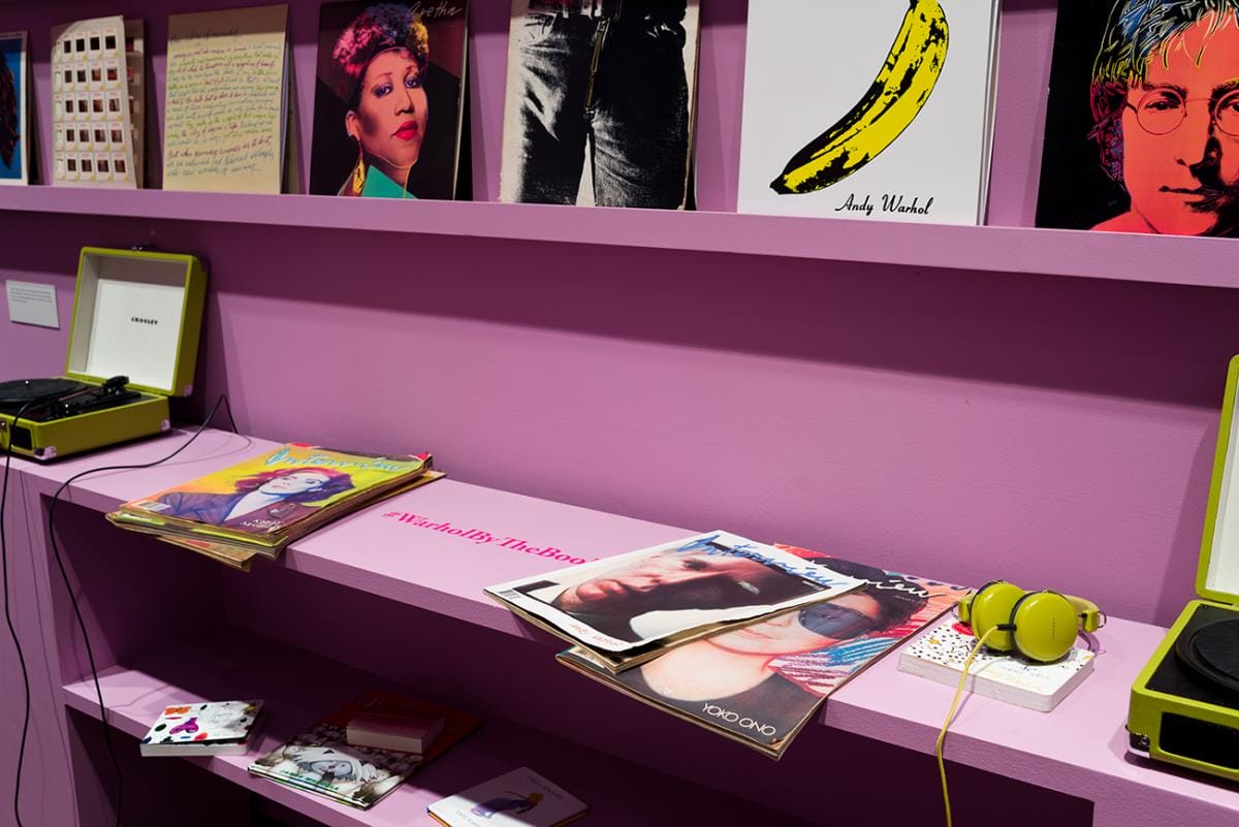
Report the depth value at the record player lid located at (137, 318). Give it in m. 2.858 m
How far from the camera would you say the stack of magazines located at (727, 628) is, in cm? 187.8 cm
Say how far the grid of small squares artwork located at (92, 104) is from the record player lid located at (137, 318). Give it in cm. 37.8 cm
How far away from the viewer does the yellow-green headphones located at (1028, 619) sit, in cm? 176.8 cm
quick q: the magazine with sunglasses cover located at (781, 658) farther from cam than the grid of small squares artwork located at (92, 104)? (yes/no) no
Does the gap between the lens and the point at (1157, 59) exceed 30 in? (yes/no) yes
